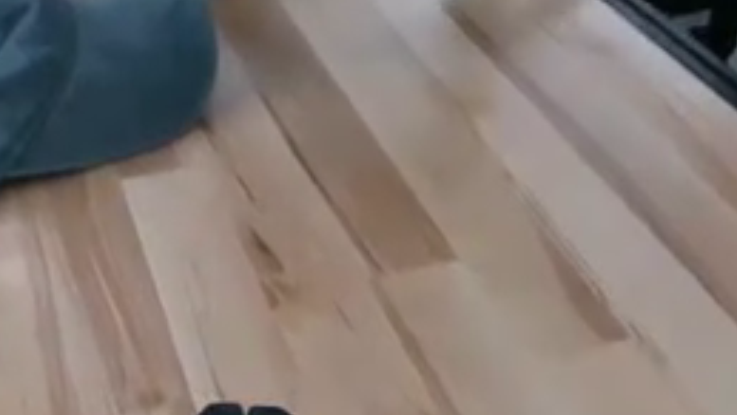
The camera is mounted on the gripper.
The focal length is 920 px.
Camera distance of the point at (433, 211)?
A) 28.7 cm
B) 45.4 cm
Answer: B) 45.4 cm
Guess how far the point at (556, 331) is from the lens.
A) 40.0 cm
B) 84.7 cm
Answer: A) 40.0 cm
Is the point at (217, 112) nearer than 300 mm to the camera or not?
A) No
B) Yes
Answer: A) No
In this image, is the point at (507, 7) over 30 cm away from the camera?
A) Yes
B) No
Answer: A) Yes
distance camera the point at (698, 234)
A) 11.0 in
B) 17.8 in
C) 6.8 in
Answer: B) 17.8 in
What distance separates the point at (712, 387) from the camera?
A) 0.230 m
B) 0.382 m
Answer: B) 0.382 m
